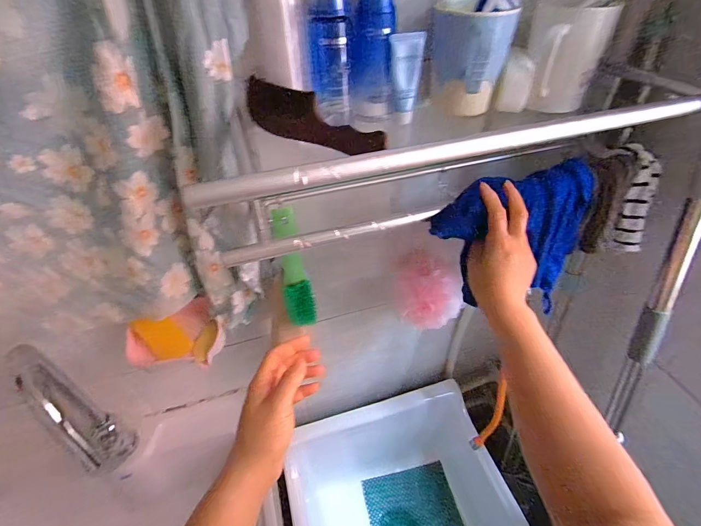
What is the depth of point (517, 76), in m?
0.392
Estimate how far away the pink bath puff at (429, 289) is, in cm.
59.1
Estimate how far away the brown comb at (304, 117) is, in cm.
35.8
